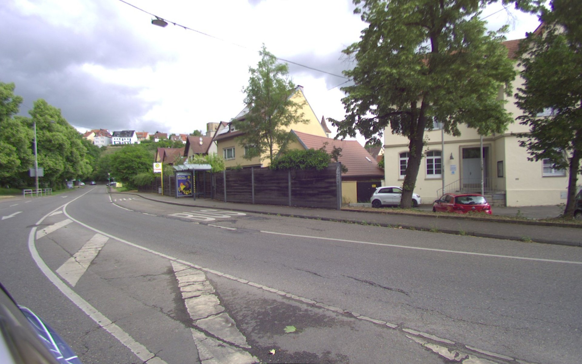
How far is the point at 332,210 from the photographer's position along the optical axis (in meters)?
13.4

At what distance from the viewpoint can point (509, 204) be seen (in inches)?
769

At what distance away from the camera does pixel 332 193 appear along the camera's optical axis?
44.3 ft

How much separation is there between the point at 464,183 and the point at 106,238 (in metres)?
24.0

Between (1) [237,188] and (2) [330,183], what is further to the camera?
(1) [237,188]

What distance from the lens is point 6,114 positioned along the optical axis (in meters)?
35.5

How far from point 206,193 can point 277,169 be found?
11162mm

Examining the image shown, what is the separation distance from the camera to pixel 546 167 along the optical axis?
19.2 m

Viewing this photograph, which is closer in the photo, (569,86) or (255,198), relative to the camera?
(569,86)

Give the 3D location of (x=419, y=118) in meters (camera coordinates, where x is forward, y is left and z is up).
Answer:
(13.24, -5.84, 2.65)

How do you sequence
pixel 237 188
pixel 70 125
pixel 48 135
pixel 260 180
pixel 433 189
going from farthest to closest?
pixel 70 125 > pixel 48 135 > pixel 433 189 > pixel 237 188 > pixel 260 180

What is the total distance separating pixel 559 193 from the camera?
1857cm

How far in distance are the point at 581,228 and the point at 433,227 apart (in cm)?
337

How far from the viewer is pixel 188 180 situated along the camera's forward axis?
87.3ft

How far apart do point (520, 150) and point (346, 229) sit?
16768 millimetres

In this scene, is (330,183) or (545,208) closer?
(330,183)

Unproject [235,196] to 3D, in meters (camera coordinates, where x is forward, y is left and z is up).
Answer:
(18.82, 3.16, -0.95)

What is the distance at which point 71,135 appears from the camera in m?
52.0

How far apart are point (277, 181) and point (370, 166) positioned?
21994 mm

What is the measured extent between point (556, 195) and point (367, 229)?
1697 cm

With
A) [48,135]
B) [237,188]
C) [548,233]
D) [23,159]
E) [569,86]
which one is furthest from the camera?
[48,135]

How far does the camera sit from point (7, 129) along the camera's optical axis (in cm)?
3404

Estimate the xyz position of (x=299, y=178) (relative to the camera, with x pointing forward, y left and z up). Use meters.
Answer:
(14.94, -0.61, 0.12)
